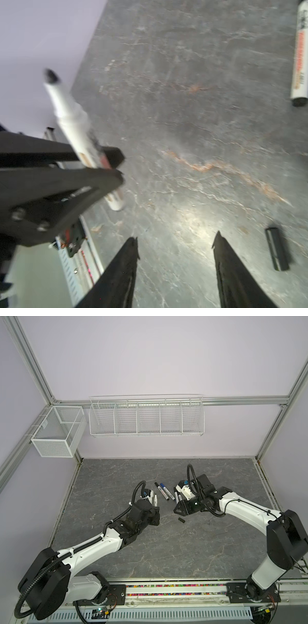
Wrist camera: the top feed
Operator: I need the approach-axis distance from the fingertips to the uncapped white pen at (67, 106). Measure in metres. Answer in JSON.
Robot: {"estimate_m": 0.024}
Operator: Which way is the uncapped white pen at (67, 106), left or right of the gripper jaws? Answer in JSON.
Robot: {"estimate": "left"}
